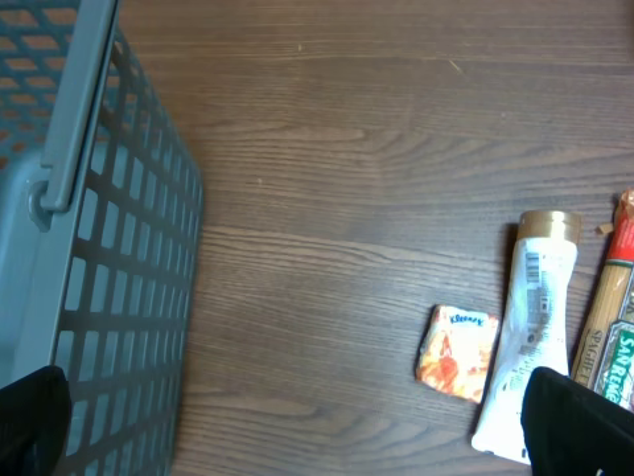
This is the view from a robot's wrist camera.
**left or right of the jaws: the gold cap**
right

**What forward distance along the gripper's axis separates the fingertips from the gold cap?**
~26.1 centimetres

